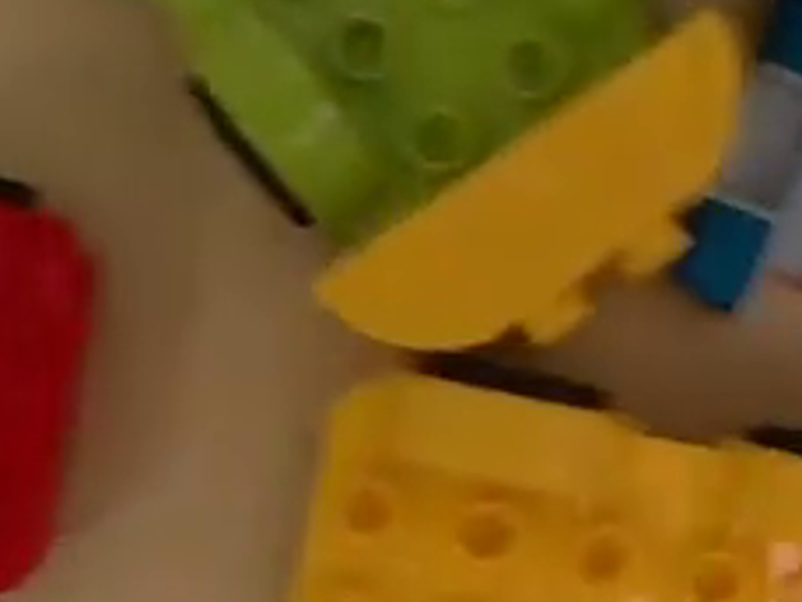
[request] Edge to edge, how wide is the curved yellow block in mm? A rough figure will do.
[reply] 21mm.
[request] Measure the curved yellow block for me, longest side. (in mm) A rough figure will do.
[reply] 56mm.
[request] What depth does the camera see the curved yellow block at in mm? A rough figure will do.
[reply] 178mm.
